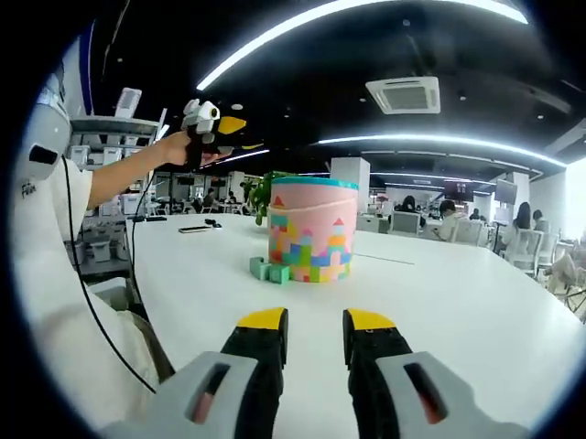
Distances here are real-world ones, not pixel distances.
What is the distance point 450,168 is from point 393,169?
6.382 feet

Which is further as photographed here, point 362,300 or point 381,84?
point 381,84

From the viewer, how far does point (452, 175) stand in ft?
14.879

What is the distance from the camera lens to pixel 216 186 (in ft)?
18.242

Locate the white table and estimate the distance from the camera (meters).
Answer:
[439,293], 0.299 meters

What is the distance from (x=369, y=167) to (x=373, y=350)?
5895mm

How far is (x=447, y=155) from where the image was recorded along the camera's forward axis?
155.30 inches

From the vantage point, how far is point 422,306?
0.256m

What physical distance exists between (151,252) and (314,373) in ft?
1.763

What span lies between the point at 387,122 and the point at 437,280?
3666 mm

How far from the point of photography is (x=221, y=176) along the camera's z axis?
18.295 ft

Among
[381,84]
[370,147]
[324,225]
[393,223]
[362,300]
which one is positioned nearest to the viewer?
[362,300]

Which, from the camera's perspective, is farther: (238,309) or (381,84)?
(381,84)

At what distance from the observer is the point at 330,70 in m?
1.967

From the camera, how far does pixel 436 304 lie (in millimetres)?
258

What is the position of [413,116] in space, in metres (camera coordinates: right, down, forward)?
(1.894, -1.900, 2.668)

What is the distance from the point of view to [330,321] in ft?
0.767

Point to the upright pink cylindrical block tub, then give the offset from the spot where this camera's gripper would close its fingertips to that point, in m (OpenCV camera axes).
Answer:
[312,229], offset (-0.001, -0.044, 0.229)

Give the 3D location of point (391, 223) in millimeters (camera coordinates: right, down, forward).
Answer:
(1230, 12, 2630)
